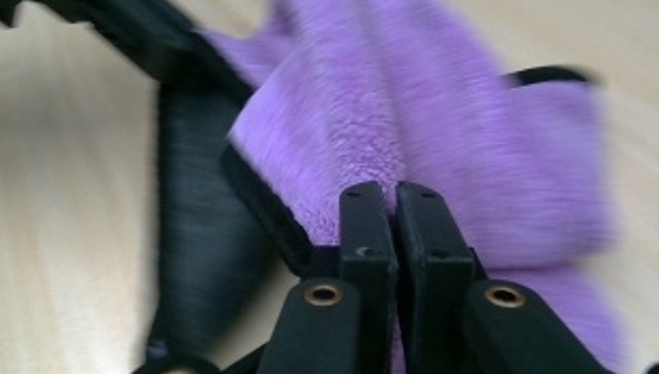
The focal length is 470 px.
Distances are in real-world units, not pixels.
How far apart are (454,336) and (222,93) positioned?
0.146 meters

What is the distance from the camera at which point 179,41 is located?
183mm

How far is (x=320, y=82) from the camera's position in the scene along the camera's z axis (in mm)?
149

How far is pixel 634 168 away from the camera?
8.23 inches

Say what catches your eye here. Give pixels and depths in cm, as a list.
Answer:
- cloth (423, 108): 17.0 cm

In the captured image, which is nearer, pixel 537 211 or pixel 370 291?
pixel 370 291

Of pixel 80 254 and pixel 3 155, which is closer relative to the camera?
pixel 80 254

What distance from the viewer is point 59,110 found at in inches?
10.98

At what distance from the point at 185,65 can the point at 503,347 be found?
16.8cm

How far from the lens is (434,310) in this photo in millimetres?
74

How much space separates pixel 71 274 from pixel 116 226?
0.027 m

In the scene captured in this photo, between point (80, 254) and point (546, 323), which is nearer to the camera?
point (546, 323)

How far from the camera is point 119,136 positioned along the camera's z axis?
258 millimetres

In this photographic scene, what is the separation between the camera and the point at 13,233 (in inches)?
8.64

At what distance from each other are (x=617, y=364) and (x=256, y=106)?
0.471ft

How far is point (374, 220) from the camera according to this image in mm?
87

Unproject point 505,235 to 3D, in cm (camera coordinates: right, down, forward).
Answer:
(6.0, 1.6, 15.8)

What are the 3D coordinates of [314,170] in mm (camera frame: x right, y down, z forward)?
(-4, -4, 129)
